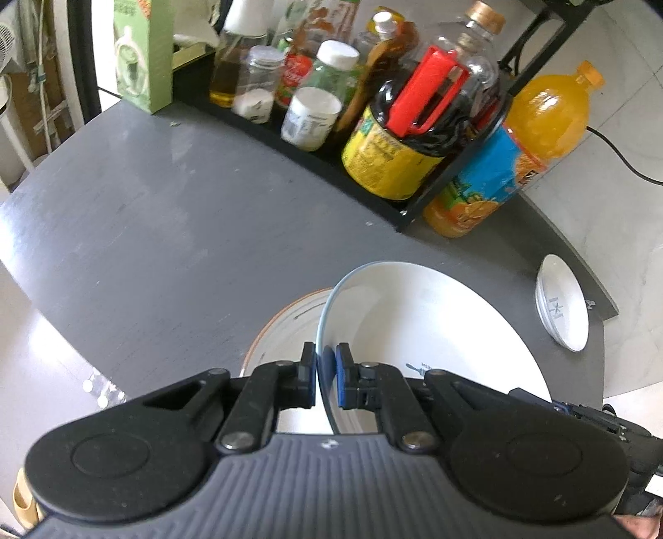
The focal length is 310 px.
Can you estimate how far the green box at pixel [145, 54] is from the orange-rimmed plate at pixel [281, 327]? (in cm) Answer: Best guess: 32.6cm.
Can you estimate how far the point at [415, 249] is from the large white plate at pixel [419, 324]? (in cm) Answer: Best guess: 16.7cm.
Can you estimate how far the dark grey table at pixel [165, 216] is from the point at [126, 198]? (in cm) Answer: Best guess: 5.2cm.
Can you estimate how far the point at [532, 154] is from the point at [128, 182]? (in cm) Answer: Best guess: 40.9cm.
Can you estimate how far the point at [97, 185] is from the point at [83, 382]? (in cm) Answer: Best guess: 20.1cm.
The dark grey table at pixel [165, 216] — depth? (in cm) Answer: I'd say 26.5cm.
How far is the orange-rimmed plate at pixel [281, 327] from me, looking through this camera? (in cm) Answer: It's roughly 23.4cm from the lens.
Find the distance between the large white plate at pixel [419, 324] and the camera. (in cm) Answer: Looks like 20.6cm.
